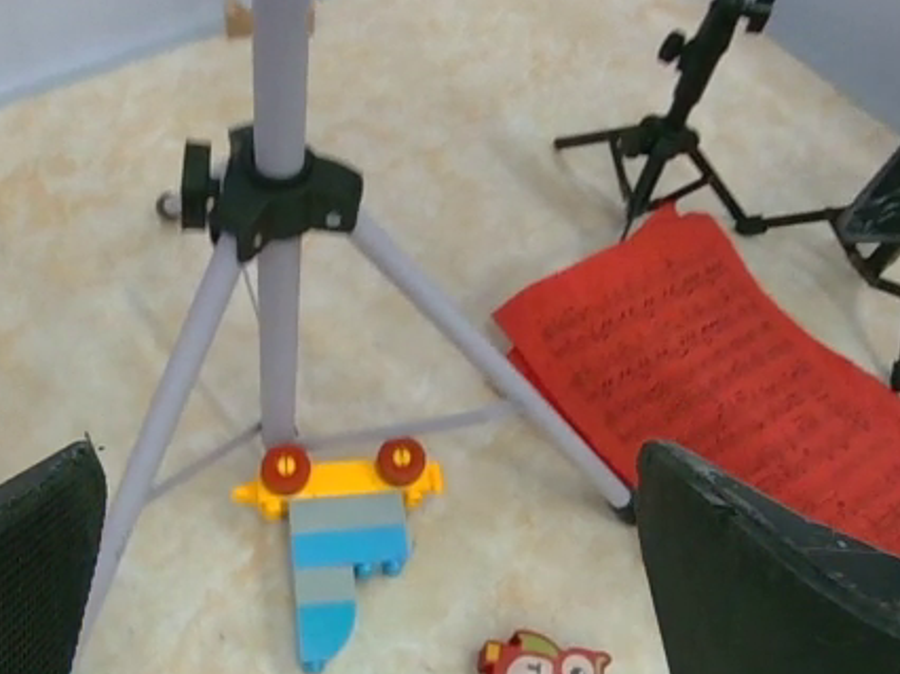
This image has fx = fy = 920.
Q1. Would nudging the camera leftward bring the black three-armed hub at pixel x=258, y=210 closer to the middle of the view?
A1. yes

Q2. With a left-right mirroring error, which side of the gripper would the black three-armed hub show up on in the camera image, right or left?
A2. right

